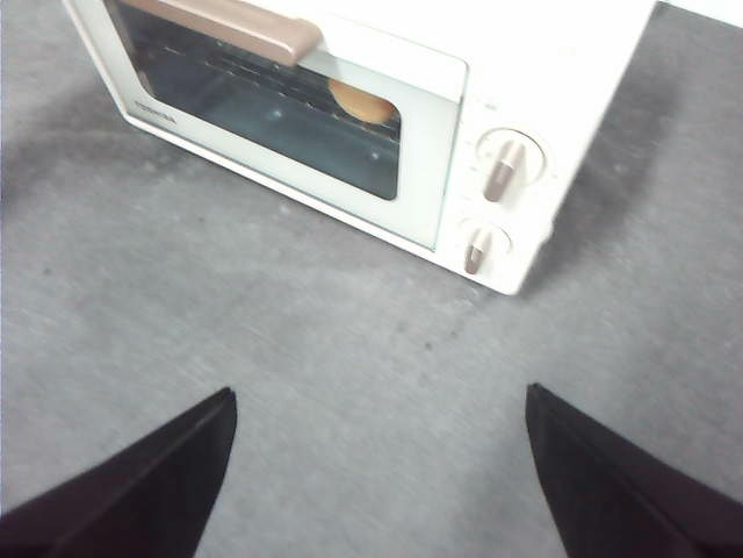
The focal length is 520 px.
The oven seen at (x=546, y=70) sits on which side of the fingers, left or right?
Right.
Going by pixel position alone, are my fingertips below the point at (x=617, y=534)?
No.
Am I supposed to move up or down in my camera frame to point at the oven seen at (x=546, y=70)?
Up.
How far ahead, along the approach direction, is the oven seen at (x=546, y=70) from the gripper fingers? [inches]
5.8 in.
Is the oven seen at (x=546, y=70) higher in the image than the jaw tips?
Yes.
